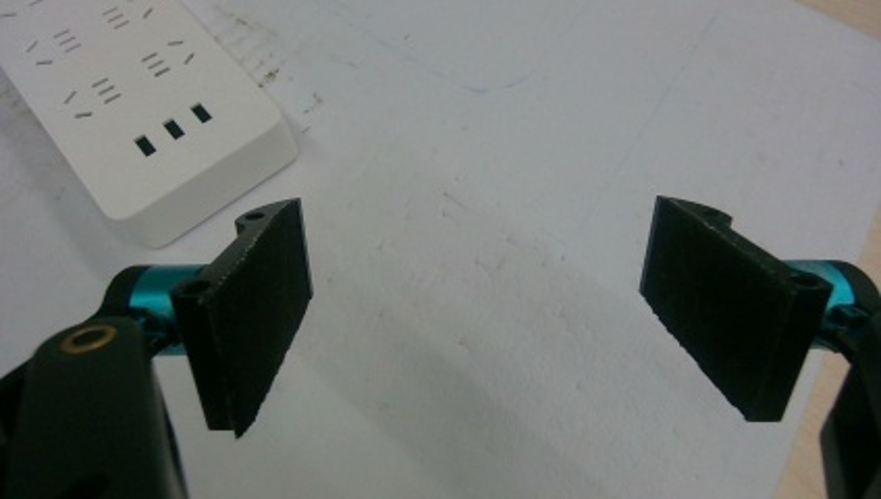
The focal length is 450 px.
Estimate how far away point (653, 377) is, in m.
0.194
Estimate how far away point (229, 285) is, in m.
0.075
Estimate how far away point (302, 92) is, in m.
0.252
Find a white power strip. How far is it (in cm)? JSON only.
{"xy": [169, 132], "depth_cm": 20.3}
